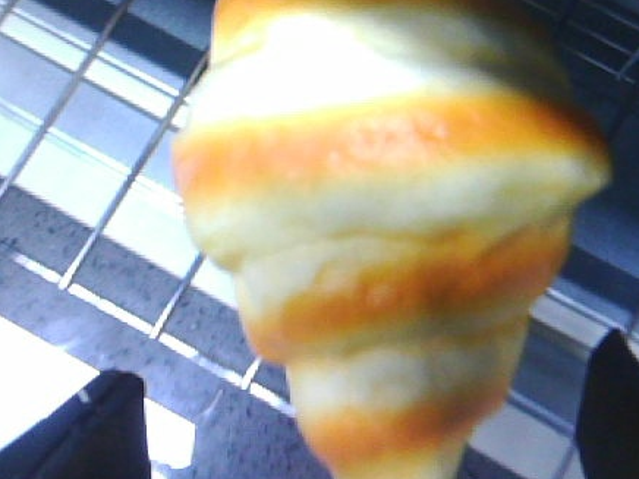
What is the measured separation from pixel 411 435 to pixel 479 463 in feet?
0.368

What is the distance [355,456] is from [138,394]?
4.2 centimetres

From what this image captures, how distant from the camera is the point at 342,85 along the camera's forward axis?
11.5 cm

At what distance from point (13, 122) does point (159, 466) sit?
0.359 feet

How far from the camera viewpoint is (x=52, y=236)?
23.7cm

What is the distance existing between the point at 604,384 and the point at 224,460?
149 mm

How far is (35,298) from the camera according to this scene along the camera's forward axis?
0.233 m

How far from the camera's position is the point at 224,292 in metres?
0.197

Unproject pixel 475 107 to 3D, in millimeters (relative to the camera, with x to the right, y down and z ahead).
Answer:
(24, -20, 111)

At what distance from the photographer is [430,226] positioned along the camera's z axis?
11.4 centimetres

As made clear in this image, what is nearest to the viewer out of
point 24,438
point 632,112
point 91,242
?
point 24,438

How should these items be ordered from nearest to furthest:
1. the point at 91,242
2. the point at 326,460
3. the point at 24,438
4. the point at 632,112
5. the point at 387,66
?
the point at 24,438 < the point at 387,66 < the point at 326,460 < the point at 91,242 < the point at 632,112

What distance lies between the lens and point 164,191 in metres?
0.199

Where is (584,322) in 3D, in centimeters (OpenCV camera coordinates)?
(7.1, 2.2, 19.2)

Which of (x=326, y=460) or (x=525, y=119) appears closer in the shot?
(x=525, y=119)

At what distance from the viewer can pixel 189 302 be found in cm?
23.4

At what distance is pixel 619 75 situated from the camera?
0.225 meters

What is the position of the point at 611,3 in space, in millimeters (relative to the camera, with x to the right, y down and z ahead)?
(95, -76, 230)

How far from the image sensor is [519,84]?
117 millimetres

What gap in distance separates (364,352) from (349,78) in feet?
0.150

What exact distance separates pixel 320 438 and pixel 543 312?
86mm

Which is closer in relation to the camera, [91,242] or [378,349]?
[378,349]

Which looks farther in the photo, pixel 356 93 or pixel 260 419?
pixel 260 419
